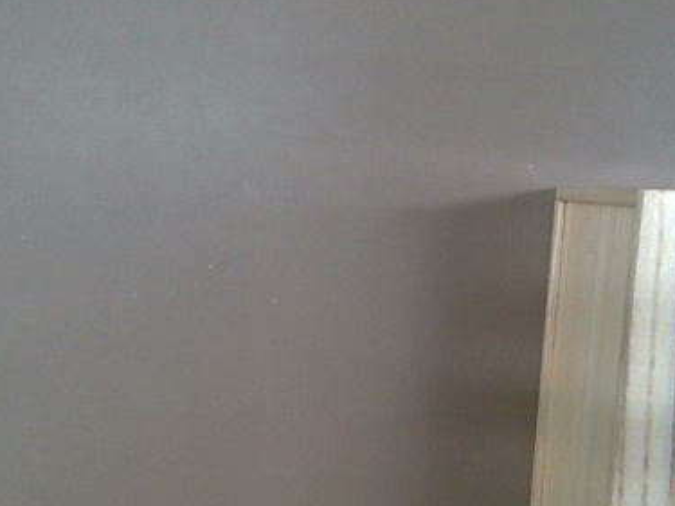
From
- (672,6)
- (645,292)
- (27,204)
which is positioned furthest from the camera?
(27,204)

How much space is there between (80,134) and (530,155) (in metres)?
0.393

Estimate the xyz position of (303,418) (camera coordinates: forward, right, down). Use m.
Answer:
(0.640, -0.031, 0.154)

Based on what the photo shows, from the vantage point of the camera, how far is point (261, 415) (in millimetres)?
642

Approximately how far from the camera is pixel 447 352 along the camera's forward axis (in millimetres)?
629

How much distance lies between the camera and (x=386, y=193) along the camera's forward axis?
2.033 feet

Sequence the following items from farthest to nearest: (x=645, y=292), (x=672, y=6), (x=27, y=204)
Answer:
(x=27, y=204) > (x=672, y=6) > (x=645, y=292)

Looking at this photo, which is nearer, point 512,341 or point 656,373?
point 656,373

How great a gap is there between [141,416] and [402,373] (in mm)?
246

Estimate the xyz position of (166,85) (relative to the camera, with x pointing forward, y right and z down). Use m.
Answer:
(0.621, -0.146, -0.143)

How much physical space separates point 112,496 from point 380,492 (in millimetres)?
255

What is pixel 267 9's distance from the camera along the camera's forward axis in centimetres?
61.2

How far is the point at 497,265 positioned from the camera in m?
0.620

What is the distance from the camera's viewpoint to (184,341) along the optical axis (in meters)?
0.640

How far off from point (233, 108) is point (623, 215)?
0.342 meters

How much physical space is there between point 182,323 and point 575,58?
41.5 cm

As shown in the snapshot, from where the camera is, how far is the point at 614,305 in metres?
0.443

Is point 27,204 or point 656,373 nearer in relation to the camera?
point 656,373

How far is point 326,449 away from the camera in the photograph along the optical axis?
2.105ft

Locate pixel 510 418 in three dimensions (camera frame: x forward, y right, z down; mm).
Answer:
(631, 161, 154)

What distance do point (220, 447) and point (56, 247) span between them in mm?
234

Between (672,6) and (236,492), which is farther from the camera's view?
(236,492)

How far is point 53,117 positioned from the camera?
62.8cm
